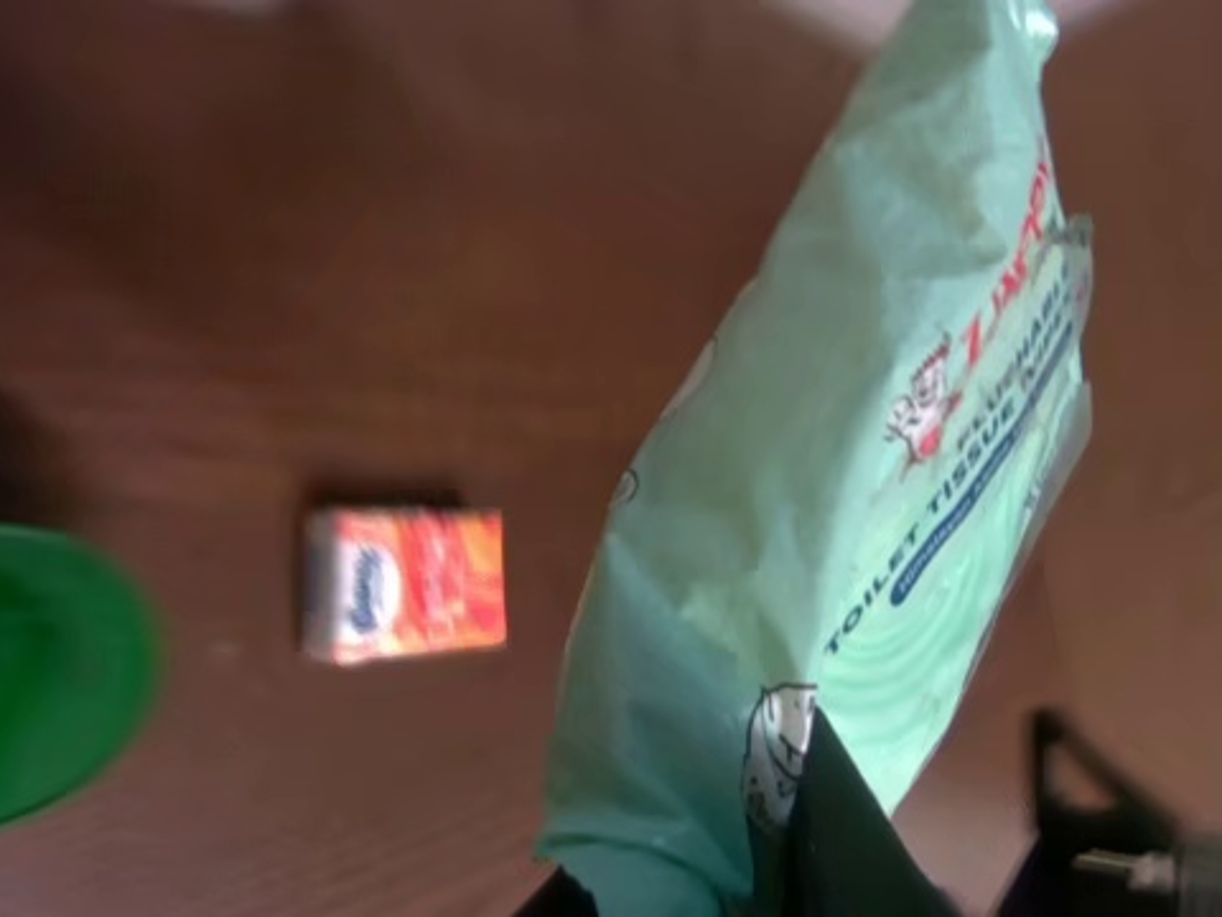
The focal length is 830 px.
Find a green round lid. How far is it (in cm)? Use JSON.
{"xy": [31, 653], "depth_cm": 23.5}
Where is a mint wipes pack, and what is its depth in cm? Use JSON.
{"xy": [846, 475], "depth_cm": 8.1}
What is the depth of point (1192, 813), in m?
0.818
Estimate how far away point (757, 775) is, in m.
0.070
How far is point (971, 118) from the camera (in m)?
0.098
